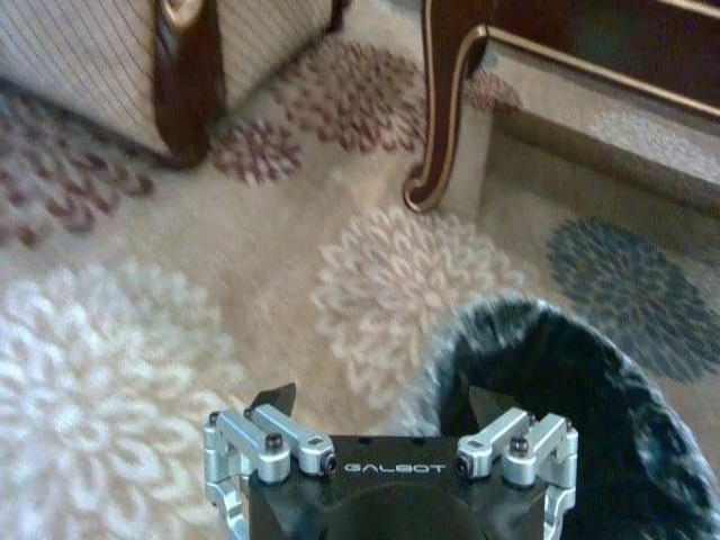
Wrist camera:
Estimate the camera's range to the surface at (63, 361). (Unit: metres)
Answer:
The surface at (63, 361) sits about 0.502m away.
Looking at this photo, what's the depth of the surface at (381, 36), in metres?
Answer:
1.369m, roughly.
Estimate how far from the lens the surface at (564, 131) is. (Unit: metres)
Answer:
Roughly 1.175m from the viewpoint.
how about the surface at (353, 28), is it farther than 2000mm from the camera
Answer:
no
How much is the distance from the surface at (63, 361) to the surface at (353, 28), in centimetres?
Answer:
122.1cm or so.
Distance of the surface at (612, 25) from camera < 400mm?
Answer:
no
